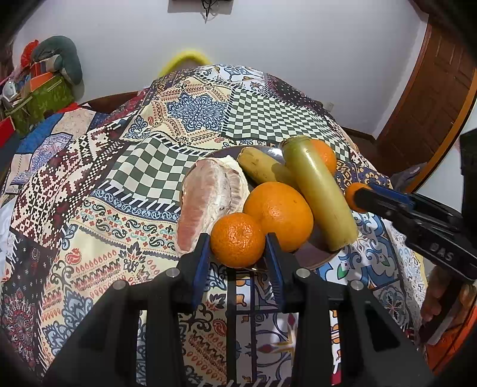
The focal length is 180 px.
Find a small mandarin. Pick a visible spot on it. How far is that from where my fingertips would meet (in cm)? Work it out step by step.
Where the fingertips would meet: pixel (238, 240), depth ≈ 13.1 cm
Small mandarin: pixel (237, 239), depth ≈ 10.7 cm
Forward = object depth - fingertip depth = 10.7 - 13.1 = -2.4 cm
Right of the fingertips ≈ -0.1 cm
Down from the fingertips ≈ -0.7 cm
Distance = √(forward² + right² + down²) = √((-2.4)² + (-0.1)² + (-0.7)²) = 2.5 cm
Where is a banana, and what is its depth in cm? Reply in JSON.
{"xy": [261, 166], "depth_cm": 20.6}
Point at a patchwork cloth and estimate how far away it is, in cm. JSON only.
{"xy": [190, 113], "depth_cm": 31.6}
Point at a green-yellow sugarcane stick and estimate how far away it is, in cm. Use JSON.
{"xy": [317, 190], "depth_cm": 14.6}
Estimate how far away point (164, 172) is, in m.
0.21
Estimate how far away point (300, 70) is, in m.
1.16
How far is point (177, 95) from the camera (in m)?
0.32
